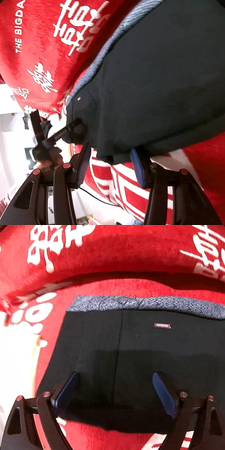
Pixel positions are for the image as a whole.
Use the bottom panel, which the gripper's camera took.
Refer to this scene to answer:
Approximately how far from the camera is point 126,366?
0.467ft

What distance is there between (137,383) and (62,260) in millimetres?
287

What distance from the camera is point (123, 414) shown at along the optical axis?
115 millimetres

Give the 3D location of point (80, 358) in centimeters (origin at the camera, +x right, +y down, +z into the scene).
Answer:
(-4.9, 3.3, 15.9)

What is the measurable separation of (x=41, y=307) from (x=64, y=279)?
140mm

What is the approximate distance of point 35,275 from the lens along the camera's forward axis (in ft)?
0.683

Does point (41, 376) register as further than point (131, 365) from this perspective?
Yes

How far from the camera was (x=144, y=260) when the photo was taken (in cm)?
16.5

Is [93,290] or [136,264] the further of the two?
[93,290]

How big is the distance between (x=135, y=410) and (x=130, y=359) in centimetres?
7.1

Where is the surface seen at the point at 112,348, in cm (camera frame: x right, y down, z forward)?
(0.1, 1.6, 15.7)

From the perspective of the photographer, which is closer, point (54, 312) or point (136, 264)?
point (136, 264)

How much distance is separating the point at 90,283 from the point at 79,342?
0.181 metres

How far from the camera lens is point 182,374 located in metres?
0.119

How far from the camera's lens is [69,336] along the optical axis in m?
0.187

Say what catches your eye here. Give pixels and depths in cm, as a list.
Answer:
- red blanket (117, 250): 15.8 cm
- pants (148, 355): 14.2 cm

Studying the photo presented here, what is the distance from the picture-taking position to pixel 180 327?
5.81 inches

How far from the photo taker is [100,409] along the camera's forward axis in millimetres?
123
